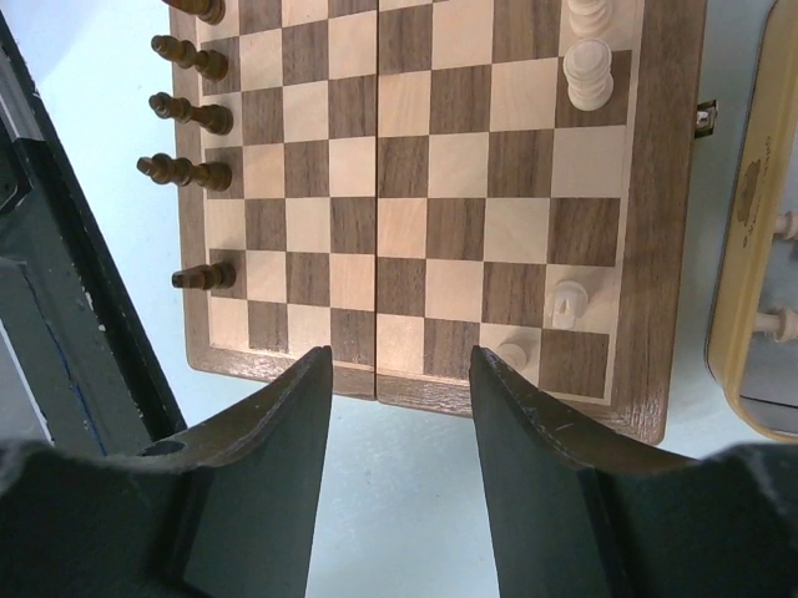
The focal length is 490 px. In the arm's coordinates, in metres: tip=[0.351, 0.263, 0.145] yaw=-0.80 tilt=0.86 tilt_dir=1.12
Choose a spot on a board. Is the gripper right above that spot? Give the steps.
Board: at (425, 181)
Going straight down, the gripper lands at: (478, 317)
Error right in the picture: about -0.026 m
Error up in the picture: about 0.068 m
Picture right, in the arm's axes = (cos(yaw), sin(yaw)) = (cos(-0.80), sin(-0.80)) = (0.697, -0.717)
Picture up, in the arm's axes = (-sin(yaw), cos(yaw)) = (0.717, 0.697)
Move = error right * picture right + error up * picture up = -0.026 * (0.697, -0.717) + 0.068 * (0.717, 0.697) = (0.031, 0.066) m
Target = tip + move = (0.351, 0.263) + (0.031, 0.066) = (0.382, 0.329) m
Distance to move = sqrt(0.031^2 + 0.066^2) = 0.073 m
Lined up (within 0.02 m)? 0.073 >= 0.02, so no
